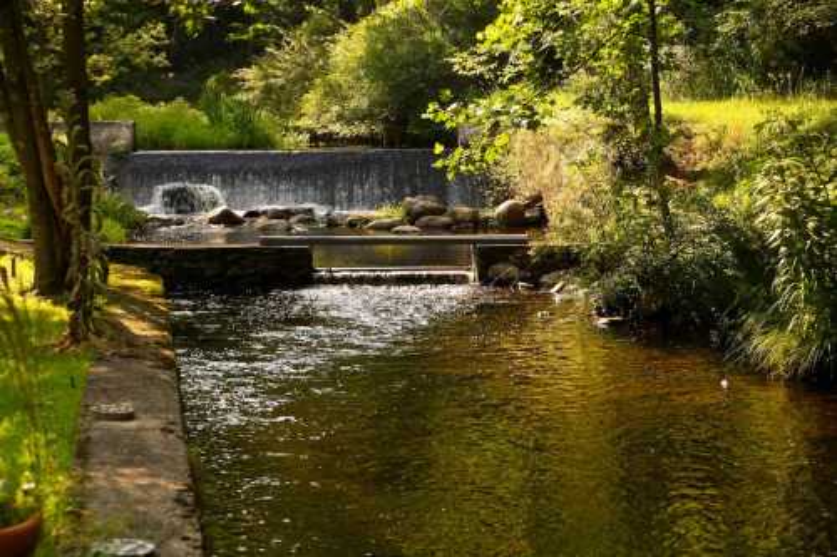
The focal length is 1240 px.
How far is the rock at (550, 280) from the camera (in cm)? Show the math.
Edge pixels: (538, 281), (564, 272)
Real size ≈ 35.1 cm
Size in the image = sqrt((564 - 538)^2 + (281 - 272)^2) = 28 px
Distance from the camera = focal length * real size / size in the image = 1240 * 35.1 / 28 = 1554.4 cm
